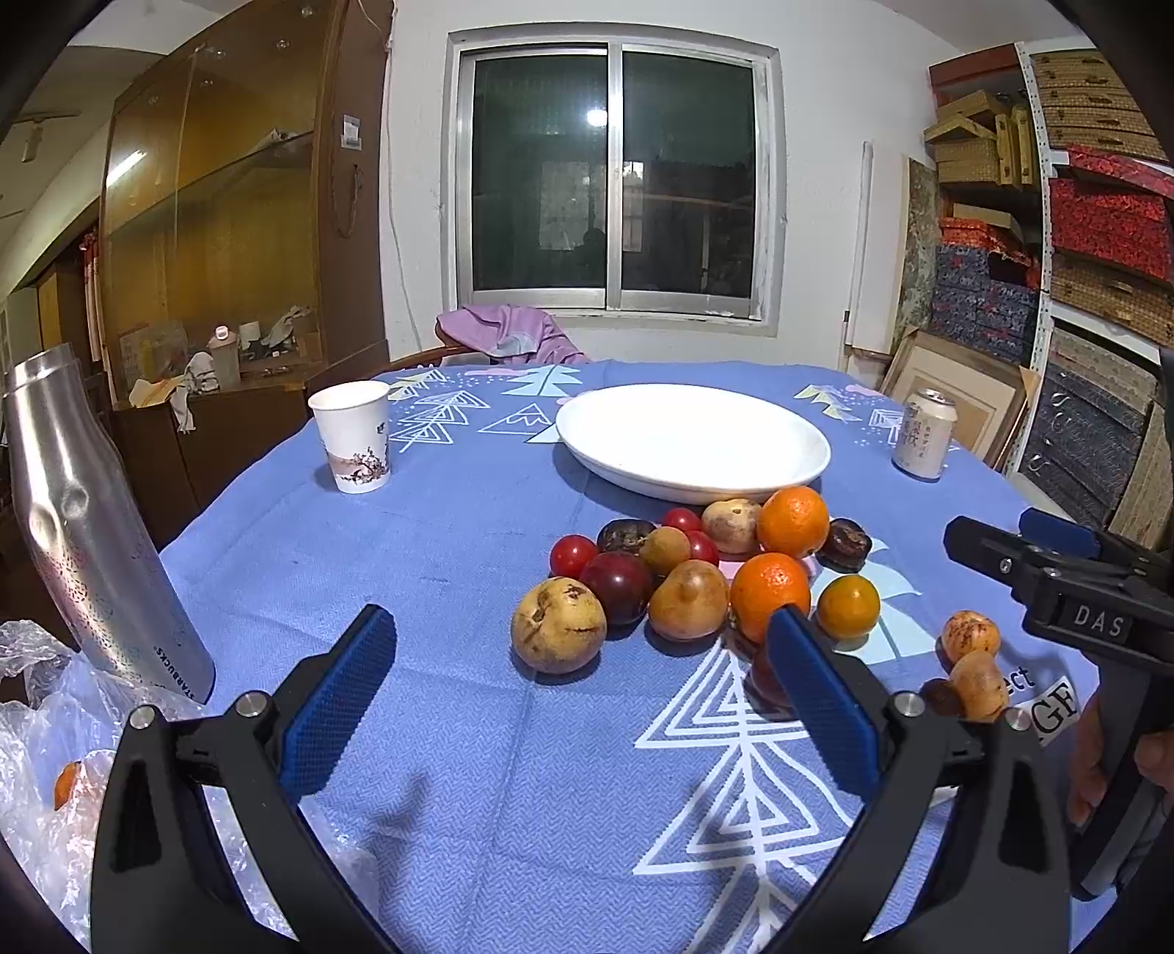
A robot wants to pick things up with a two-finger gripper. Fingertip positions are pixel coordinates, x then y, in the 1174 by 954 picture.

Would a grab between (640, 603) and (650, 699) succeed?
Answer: No

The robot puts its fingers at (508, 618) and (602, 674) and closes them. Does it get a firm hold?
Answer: Yes

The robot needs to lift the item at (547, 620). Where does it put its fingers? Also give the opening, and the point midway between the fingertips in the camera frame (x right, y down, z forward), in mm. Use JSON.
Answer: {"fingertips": [[476, 647], [638, 639]], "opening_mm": 79, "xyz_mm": [-10, 78, 208]}

